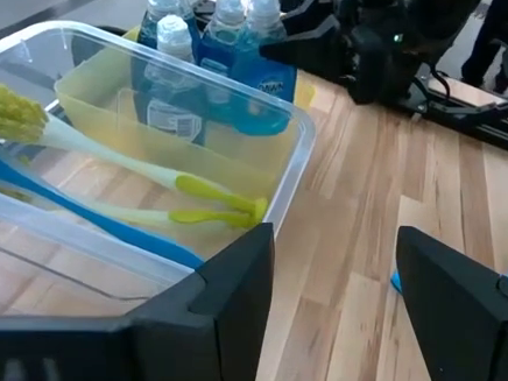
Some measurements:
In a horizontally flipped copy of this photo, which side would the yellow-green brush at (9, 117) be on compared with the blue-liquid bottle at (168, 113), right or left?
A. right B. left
A. right
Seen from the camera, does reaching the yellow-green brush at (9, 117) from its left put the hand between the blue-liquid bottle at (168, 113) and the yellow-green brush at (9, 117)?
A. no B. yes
A. no
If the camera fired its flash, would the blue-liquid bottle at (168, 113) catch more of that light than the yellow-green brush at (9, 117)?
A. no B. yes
A. no
